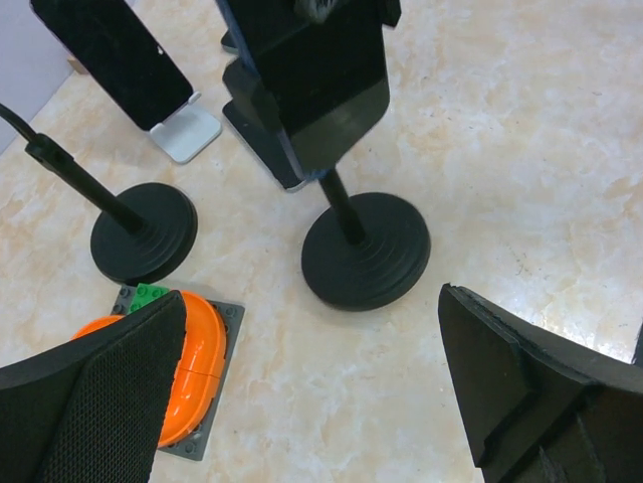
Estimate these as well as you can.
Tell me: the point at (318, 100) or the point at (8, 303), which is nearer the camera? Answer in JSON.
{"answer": "point at (318, 100)"}
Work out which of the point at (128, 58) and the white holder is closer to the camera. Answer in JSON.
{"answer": "point at (128, 58)"}
